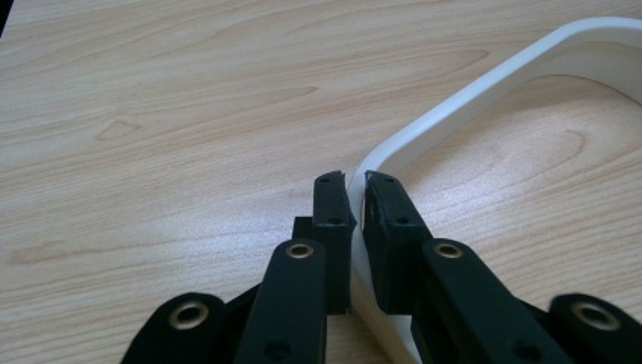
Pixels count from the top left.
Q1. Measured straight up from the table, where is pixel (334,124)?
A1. About 0.0 centimeters.

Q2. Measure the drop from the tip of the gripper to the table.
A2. About 2.5 centimeters.

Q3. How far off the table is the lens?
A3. About 12.9 centimeters.

